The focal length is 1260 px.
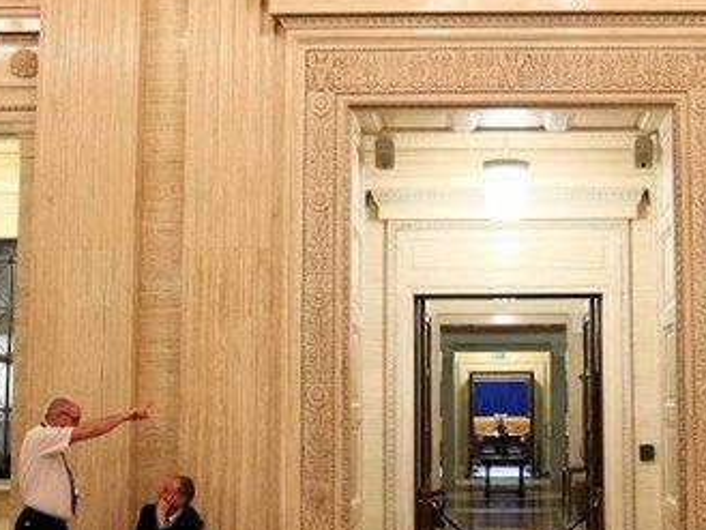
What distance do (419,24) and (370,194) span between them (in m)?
3.10

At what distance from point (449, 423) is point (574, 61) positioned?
58.6 ft

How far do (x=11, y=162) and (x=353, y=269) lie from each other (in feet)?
15.1

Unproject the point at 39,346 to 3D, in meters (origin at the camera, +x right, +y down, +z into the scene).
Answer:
(-1.90, 0.50, 7.97)

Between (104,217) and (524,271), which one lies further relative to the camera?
(524,271)

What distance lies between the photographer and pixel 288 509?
7.77 meters

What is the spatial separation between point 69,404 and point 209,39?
247cm

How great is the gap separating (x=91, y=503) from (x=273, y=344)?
4.73 feet

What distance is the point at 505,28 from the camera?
7917 millimetres

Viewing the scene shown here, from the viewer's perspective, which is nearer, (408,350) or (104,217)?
(104,217)

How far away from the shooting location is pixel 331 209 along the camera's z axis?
796 cm

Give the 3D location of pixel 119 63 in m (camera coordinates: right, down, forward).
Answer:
(-1.46, -1.26, 8.10)

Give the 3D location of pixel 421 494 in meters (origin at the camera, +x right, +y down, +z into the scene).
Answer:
(0.59, 1.96, 10.78)

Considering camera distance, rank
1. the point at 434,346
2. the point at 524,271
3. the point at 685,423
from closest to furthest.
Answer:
the point at 685,423
the point at 524,271
the point at 434,346

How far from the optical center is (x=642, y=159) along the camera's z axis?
9827 millimetres

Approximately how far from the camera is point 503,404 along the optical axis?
34990mm

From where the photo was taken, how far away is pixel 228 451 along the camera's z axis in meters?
7.81

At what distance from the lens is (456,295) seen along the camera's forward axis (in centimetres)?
1105

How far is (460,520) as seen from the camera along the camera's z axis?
56.3 ft

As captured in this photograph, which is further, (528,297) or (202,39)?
(528,297)

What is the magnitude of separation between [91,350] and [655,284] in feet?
16.5

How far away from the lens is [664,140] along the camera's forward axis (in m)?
8.37

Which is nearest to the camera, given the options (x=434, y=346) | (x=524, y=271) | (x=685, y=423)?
(x=685, y=423)
